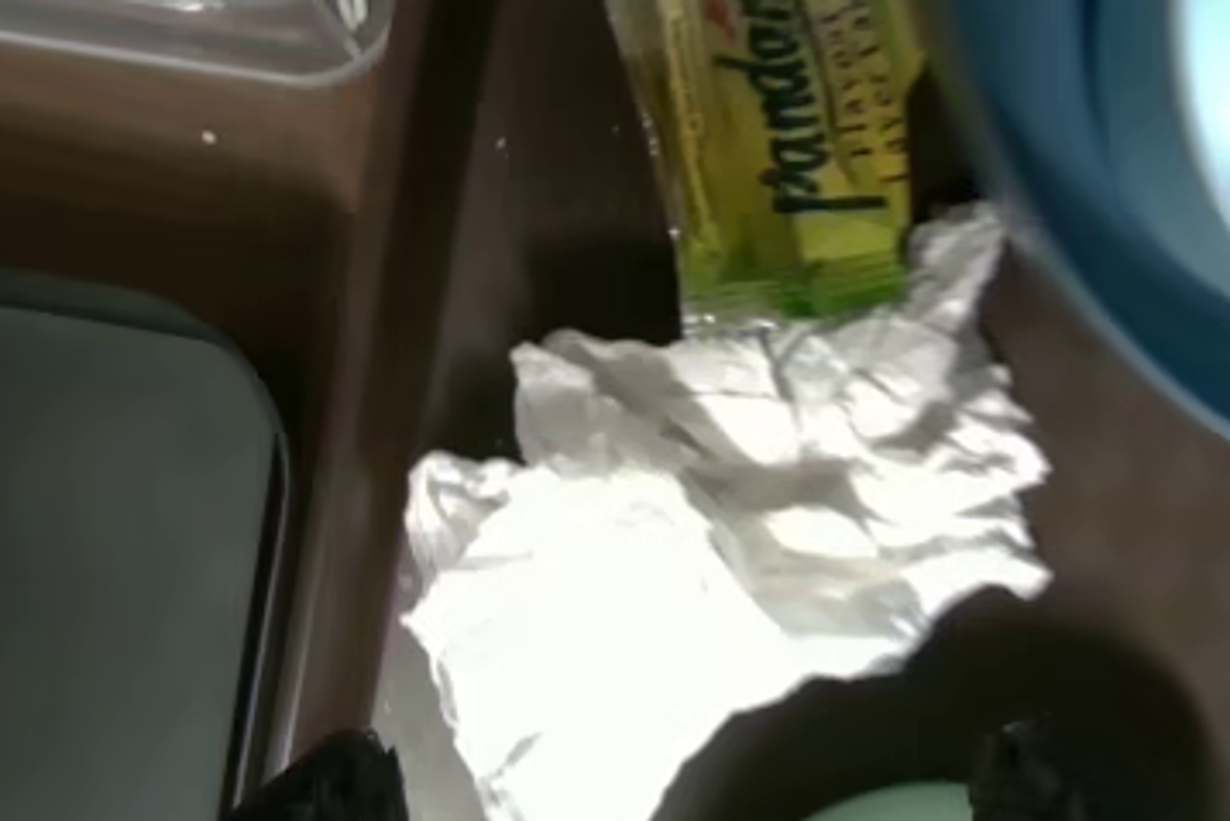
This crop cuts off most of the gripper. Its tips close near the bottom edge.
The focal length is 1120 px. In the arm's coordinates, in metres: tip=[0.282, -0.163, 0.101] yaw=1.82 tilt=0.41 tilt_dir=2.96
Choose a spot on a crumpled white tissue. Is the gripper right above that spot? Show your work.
Crumpled white tissue: pixel (723, 547)
Going straight down, the gripper lands at: (579, 565)
Offset right in the picture ≈ 0.022 m
Offset up in the picture ≈ 0.004 m
Picture right, in the arm's axes = (cos(yaw), sin(yaw)) = (cos(1.82), sin(1.82)) = (-0.247, 0.969)
Picture up, in the arm's axes = (-sin(yaw), cos(yaw)) = (-0.969, -0.247)
Move = offset right × picture right + offset up × picture up = 0.022 × (-0.247, 0.969) + 0.004 × (-0.969, -0.247) = (-0.009, 0.020) m
New position = tip + move = (0.282, -0.163) + (-0.009, 0.020) = (0.273, -0.143) m
Distance to move = √((-0.009)² + 0.020²) = 0.022 m
Lined up (within 0.02 m)? 0.022 ≥ 0.02, so no
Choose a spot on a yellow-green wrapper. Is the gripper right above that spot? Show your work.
Yellow-green wrapper: pixel (754, 53)
Going straight down, the gripper lands at: (579, 565)
Offset right in the picture ≈ 0.029 m
Offset up in the picture ≈ 0.081 m
Picture right, in the arm's axes = (cos(yaw), sin(yaw)) = (cos(1.82), sin(1.82)) = (-0.247, 0.969)
Picture up, in the arm's axes = (-sin(yaw), cos(yaw)) = (-0.969, -0.247)
Move = offset right × picture right + offset up × picture up = 0.029 × (-0.247, 0.969) + 0.081 × (-0.969, -0.247) = (-0.086, 0.008) m
New position = tip + move = (0.282, -0.163) + (-0.086, 0.008) = (0.196, -0.155) m
Distance to move = √((-0.086)² + 0.008²) = 0.086 m
Lined up (within 0.02 m)? 0.086 ≥ 0.02, so no
